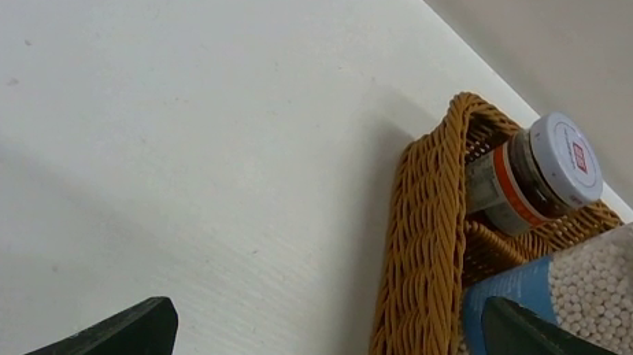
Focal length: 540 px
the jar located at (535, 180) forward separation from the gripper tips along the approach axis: 152 mm
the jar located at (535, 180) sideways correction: right: 119 mm
